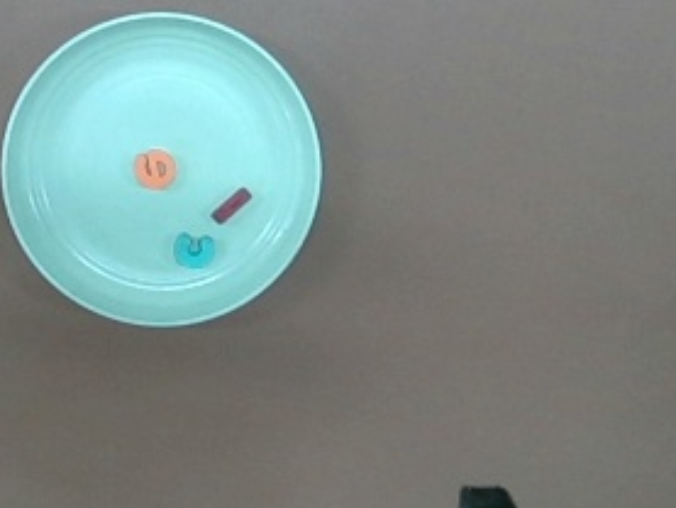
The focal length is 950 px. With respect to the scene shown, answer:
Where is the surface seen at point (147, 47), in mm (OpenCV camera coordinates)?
(-119, -129, 576)

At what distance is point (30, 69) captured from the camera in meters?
0.573

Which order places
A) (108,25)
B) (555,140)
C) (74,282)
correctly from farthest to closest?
(555,140), (74,282), (108,25)

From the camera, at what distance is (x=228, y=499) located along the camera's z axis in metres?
0.670

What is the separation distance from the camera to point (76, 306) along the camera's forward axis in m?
0.617

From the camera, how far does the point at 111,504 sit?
0.658 m

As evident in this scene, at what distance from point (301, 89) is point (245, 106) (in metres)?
0.038

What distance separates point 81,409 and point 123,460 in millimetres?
46

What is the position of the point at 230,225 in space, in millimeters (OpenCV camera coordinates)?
(-70, -19, 615)

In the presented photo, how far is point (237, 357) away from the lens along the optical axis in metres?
0.645

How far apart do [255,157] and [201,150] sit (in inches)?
1.38

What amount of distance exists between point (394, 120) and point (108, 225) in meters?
0.198

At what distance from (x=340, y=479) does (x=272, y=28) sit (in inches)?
12.37

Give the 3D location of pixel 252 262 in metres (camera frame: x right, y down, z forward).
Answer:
(-0.056, 0.005, 0.613)

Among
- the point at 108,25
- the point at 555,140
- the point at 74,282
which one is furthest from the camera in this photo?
the point at 555,140

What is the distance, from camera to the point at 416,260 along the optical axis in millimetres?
646

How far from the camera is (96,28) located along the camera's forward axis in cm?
55.2

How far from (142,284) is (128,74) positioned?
0.136 metres

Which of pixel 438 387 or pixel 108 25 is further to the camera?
pixel 438 387

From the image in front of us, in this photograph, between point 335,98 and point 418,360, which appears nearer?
point 335,98

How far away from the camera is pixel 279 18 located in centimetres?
59.0

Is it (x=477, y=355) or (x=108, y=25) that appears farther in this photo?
(x=477, y=355)

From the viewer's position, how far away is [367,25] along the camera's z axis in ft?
1.970
